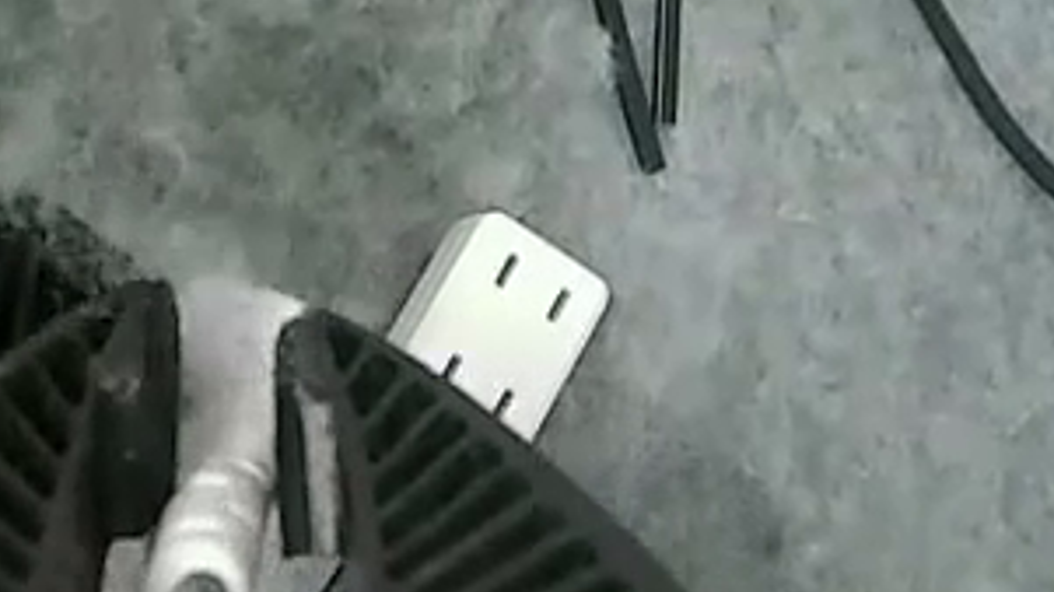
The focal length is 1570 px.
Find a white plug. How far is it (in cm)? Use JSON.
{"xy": [498, 317], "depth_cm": 29.3}
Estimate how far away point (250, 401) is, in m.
0.132
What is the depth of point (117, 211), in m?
0.293
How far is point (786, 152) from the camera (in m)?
0.335
